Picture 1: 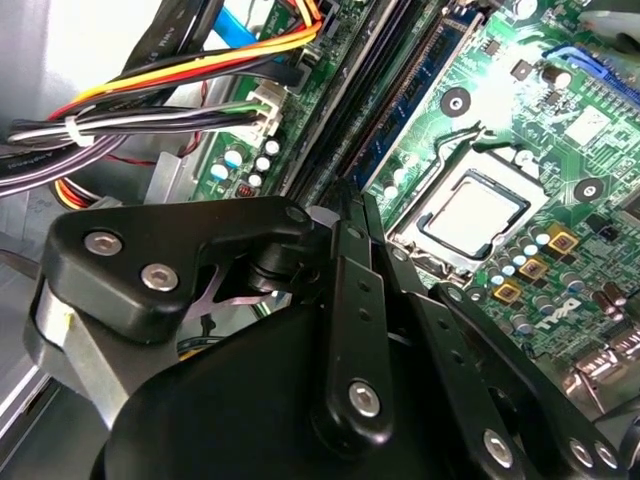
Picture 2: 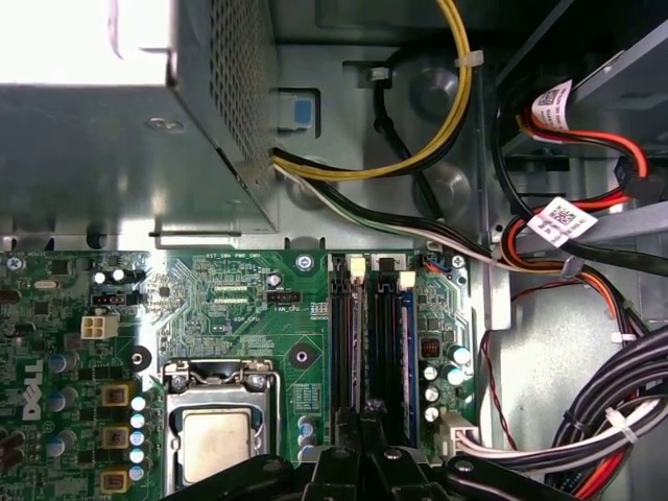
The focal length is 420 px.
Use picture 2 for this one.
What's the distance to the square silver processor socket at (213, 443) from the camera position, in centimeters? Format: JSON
{"result_cm": 18}
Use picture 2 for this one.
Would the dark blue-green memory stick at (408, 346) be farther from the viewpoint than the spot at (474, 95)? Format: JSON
{"result": false}
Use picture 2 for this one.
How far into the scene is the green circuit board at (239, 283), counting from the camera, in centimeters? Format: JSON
{"result_cm": 19}
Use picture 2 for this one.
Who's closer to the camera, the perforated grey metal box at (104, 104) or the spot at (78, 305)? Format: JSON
{"result": "perforated grey metal box at (104, 104)"}
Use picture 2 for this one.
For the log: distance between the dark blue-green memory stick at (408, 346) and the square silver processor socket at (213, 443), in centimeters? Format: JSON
{"result_cm": 10}
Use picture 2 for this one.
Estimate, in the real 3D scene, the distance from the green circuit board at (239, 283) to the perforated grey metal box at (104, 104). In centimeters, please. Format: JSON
{"result_cm": 14}
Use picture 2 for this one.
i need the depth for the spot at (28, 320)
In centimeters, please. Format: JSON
{"result_cm": 19}
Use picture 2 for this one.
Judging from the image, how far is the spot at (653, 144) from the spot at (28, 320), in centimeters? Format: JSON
{"result_cm": 30}
